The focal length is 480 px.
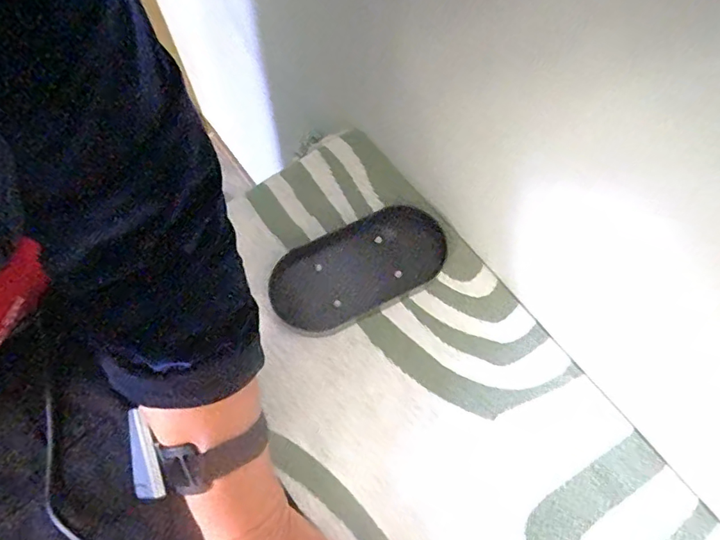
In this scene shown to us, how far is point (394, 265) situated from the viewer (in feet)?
1.476

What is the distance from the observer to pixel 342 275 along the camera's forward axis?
1.471 ft

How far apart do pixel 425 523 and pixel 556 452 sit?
121 millimetres

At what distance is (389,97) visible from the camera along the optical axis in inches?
17.54

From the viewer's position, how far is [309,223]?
0.474 meters

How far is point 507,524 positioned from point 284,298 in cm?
26.0

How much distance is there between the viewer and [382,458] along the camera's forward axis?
1.304ft

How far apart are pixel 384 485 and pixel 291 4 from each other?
469mm

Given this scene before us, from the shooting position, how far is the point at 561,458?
0.394m

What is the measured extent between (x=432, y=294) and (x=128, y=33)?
0.318 m

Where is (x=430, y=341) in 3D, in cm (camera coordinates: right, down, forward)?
(6.3, 6.4, 43.2)

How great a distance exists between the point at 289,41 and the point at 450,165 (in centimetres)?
25.5

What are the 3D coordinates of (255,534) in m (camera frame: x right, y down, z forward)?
(-0.071, 0.181, 0.331)

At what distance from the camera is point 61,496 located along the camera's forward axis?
14.86 inches

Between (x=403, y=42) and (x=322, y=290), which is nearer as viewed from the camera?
(x=403, y=42)

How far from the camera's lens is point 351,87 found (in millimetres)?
493

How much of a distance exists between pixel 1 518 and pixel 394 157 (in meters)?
0.453

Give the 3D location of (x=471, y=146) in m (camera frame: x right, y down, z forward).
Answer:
(0.091, -0.101, 0.395)

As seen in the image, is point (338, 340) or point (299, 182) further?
point (299, 182)

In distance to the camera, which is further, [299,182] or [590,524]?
[299,182]

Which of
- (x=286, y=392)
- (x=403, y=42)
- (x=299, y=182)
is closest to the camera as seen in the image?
(x=403, y=42)

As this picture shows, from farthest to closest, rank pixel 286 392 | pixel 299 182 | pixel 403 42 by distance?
pixel 299 182
pixel 286 392
pixel 403 42

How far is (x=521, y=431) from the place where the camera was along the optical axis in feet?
1.317
